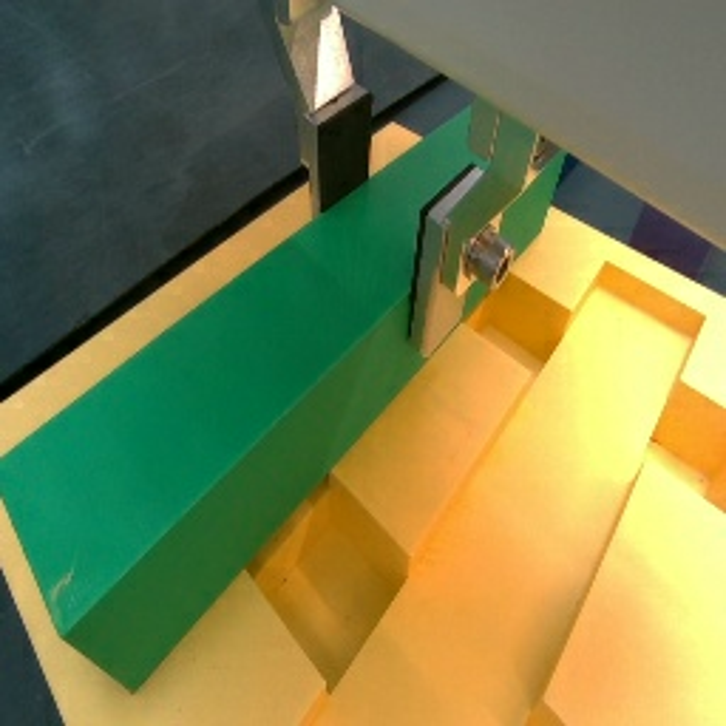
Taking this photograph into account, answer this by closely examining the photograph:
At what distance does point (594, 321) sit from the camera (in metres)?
0.184

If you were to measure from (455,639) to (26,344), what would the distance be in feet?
0.772

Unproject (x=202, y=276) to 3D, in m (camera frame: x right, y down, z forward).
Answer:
(-0.064, -0.028, 0.186)

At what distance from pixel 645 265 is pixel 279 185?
23.0 cm

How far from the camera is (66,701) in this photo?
0.346 feet

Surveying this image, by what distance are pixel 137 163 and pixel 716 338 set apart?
11.58 inches

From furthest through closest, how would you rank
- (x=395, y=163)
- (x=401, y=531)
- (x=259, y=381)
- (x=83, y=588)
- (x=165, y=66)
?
(x=165, y=66), (x=395, y=163), (x=401, y=531), (x=259, y=381), (x=83, y=588)

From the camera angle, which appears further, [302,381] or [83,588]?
[302,381]

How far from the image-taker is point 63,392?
0.155 metres

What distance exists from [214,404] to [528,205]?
0.131m

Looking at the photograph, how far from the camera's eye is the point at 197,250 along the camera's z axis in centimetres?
28.2

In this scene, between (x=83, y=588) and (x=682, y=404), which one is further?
(x=682, y=404)

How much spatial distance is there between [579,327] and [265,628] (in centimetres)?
14.8

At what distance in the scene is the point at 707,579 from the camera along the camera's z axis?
0.388 feet

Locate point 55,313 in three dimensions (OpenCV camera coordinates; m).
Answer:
(-0.161, -0.021, 0.237)

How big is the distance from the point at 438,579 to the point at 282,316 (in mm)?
73

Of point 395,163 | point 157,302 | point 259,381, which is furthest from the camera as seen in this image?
point 157,302

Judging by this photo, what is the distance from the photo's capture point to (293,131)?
0.323 m

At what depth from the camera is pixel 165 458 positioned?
0.097 metres

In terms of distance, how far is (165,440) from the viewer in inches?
3.89

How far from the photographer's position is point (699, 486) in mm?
160

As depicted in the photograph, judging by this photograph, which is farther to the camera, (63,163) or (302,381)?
(63,163)

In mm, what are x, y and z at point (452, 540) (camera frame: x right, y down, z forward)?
(30, 40, 136)
